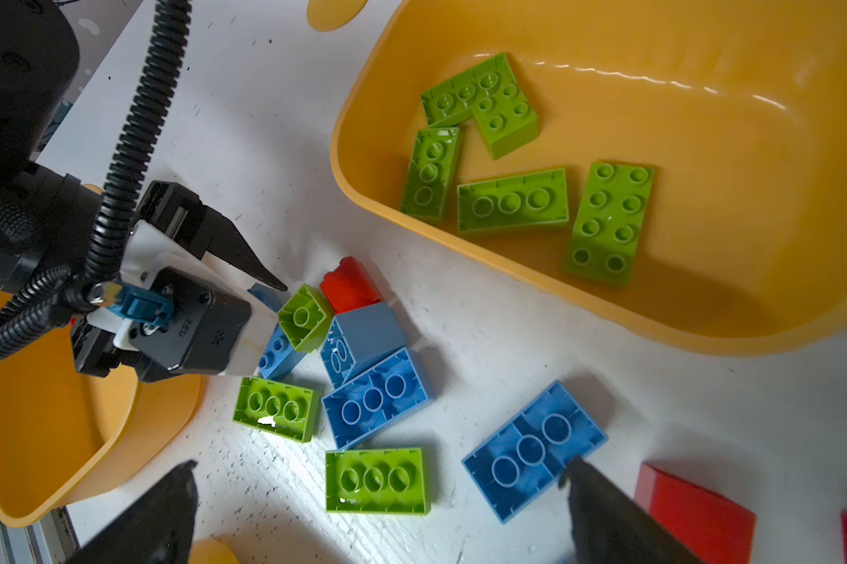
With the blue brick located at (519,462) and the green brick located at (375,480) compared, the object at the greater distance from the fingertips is the green brick.
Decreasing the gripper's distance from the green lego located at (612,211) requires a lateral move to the right.
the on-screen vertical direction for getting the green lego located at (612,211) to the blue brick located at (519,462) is down
